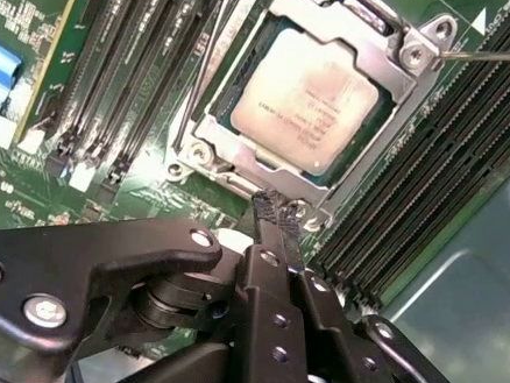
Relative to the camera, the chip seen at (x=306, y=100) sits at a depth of 16 centimeters.
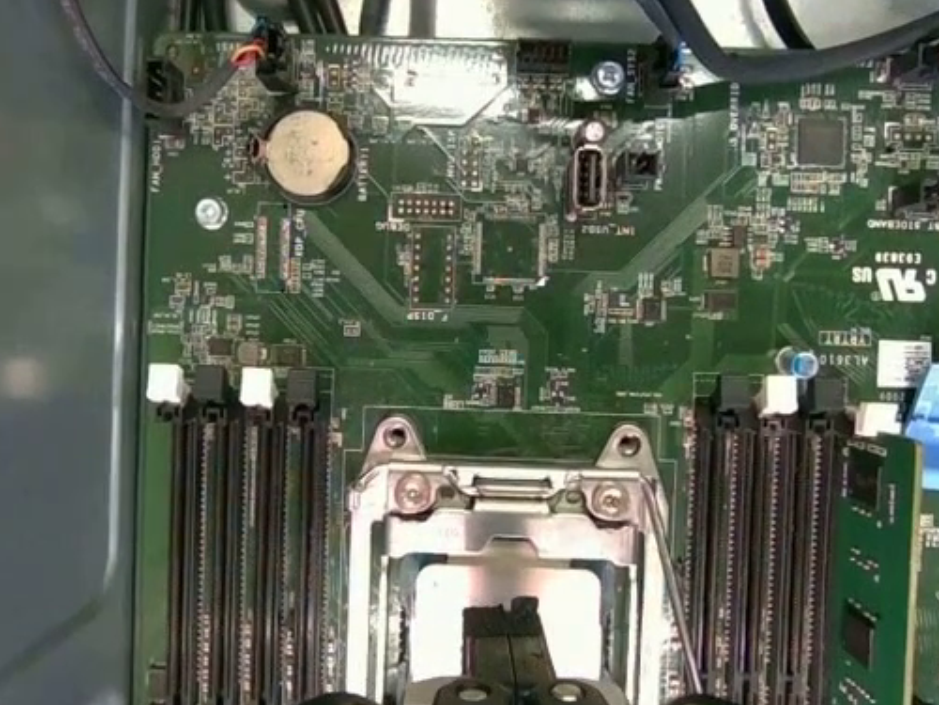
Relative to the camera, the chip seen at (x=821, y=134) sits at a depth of 18 centimeters.
